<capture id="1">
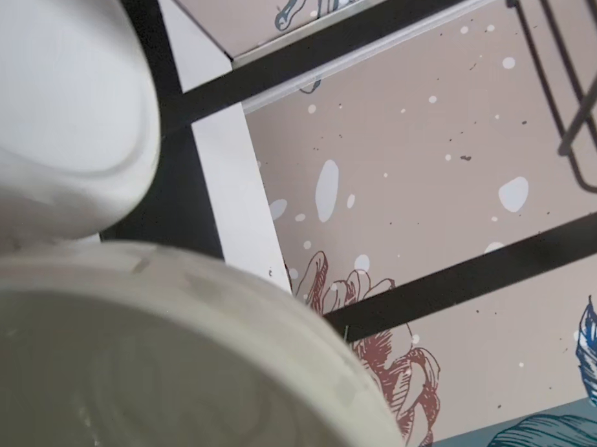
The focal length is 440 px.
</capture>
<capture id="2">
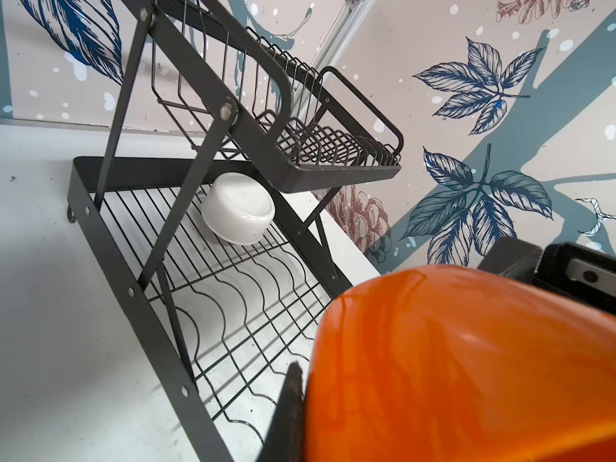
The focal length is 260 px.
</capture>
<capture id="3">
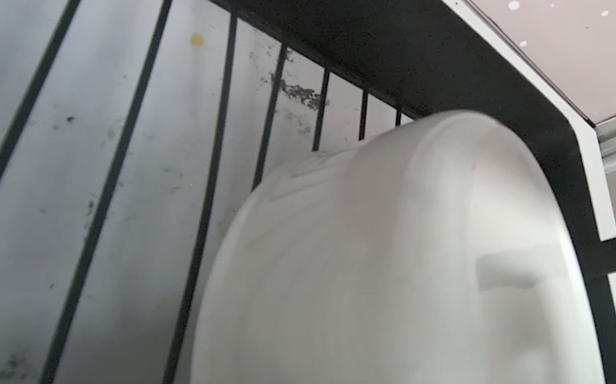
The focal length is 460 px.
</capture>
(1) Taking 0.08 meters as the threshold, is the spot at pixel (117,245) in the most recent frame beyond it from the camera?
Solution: Yes.
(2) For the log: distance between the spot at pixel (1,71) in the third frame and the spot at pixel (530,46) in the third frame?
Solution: I get 0.376 meters.
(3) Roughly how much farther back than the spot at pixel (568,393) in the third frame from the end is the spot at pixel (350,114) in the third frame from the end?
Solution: The spot at pixel (350,114) in the third frame from the end sits 0.156 meters further back.
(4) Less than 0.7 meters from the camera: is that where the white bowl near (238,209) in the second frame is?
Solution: Yes.
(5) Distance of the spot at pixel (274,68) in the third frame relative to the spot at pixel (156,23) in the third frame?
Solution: Estimated: 0.040 meters.
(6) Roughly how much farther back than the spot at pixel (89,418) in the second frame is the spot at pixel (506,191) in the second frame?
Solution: by 0.341 meters
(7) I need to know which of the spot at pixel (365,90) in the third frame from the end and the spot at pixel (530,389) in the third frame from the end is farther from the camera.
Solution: Farther: the spot at pixel (365,90) in the third frame from the end
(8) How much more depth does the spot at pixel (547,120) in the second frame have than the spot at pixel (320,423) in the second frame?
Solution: by 0.428 meters
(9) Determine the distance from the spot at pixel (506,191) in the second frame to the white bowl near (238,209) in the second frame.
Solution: Roughly 0.559 meters.
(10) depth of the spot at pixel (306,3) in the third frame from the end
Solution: It's roughly 0.489 meters from the lens.
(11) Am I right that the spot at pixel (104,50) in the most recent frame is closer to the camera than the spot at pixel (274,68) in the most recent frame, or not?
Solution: Yes.
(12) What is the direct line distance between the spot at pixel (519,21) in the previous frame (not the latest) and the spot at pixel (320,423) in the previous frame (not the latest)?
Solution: Approximately 0.709 meters.
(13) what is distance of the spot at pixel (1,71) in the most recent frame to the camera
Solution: About 0.135 meters from the camera.
